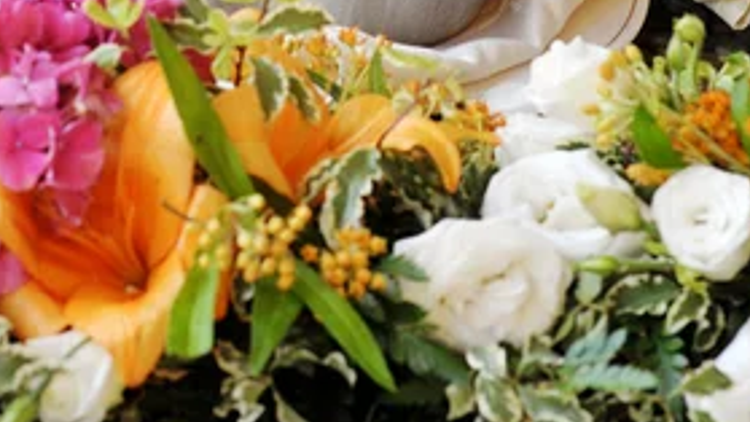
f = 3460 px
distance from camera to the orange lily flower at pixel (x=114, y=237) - 1181 mm
